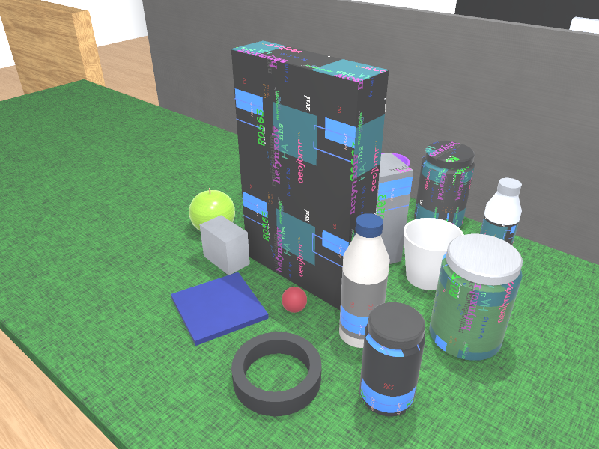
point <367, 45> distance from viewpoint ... 116.1 cm
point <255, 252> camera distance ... 77.1 cm
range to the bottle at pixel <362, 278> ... 57.3 cm
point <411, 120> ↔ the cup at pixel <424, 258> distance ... 56.9 cm
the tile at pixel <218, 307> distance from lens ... 68.2 cm
